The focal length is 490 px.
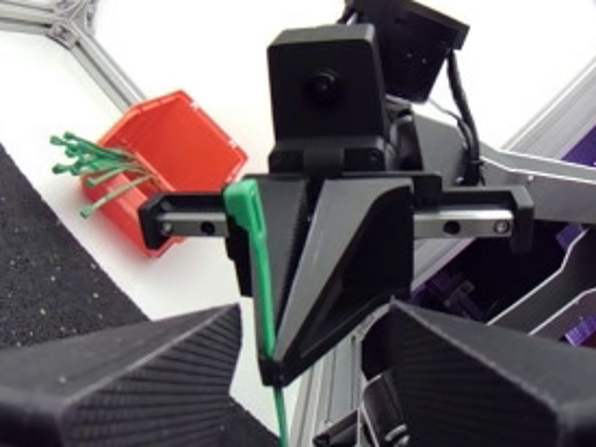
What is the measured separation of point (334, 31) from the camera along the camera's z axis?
0.617 feet

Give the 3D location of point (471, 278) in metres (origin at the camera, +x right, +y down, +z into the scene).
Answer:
(0.704, 0.234, 1.915)

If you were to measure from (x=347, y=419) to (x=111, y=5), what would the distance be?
2.503 feet

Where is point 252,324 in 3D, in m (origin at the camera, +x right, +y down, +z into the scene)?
(-0.061, 0.135, 0.646)

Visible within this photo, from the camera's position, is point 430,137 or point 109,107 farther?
point 109,107

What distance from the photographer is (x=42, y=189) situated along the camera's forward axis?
1.563 ft

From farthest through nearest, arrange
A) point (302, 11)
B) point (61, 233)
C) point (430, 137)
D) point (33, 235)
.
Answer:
point (302, 11)
point (61, 233)
point (33, 235)
point (430, 137)

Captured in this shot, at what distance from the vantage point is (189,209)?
0.207 meters

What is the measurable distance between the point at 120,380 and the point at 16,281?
1.217ft

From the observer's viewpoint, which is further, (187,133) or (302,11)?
(302,11)

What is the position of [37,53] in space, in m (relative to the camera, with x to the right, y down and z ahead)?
(-0.415, -0.259, 0.666)

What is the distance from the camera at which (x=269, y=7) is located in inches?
29.35

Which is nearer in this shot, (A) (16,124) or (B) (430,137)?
(B) (430,137)

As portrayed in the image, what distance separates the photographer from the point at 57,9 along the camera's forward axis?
2.370ft

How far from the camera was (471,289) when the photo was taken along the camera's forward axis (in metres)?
1.911

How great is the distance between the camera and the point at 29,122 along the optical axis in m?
0.538

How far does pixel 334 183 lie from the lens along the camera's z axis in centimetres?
17.2

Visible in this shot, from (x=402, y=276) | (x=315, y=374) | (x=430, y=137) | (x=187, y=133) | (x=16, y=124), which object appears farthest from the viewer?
(x=187, y=133)

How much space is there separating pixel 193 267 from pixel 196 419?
56.4 cm

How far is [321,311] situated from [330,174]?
0.069 metres

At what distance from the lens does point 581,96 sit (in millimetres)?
692

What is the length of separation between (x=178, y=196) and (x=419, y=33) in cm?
14.4

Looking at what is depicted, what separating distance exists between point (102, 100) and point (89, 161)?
0.354 meters
